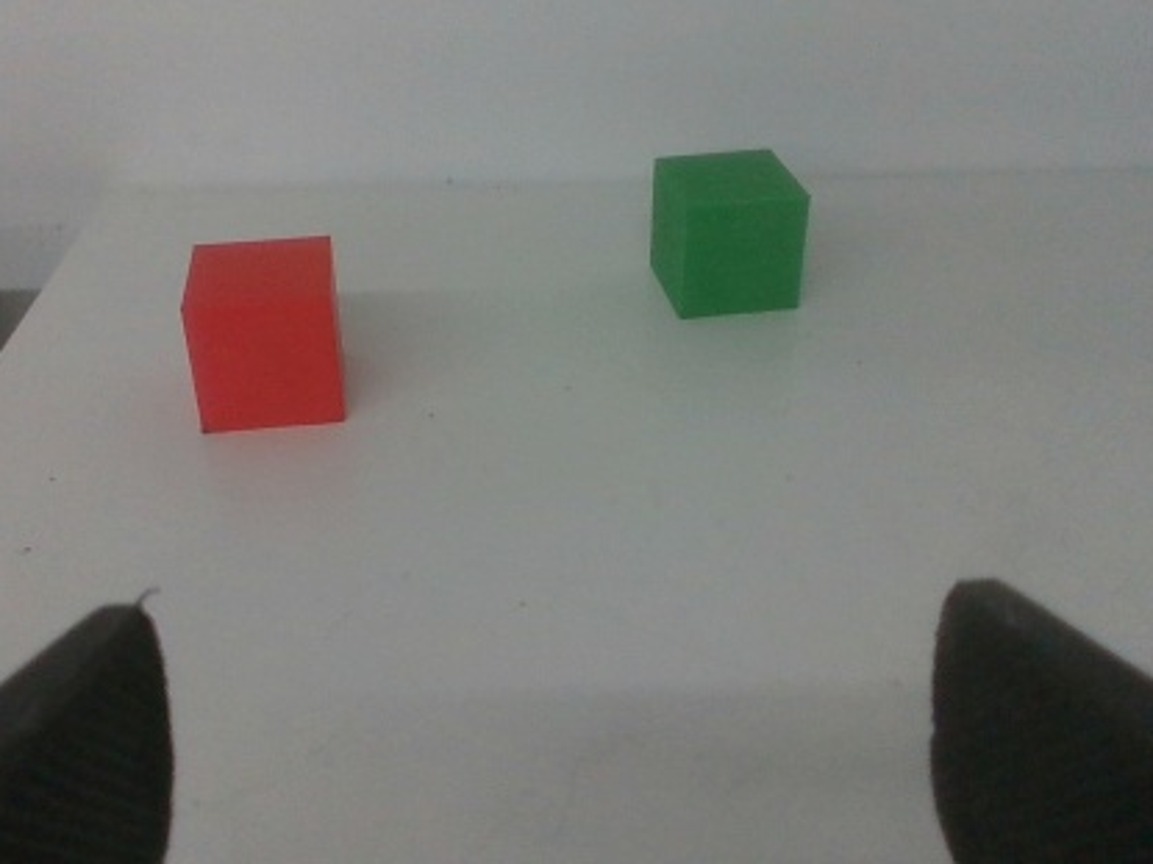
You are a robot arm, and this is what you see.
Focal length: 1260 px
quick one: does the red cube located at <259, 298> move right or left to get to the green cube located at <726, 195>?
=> right
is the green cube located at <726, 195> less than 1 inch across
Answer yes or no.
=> No
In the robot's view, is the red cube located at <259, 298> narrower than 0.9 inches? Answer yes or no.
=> No
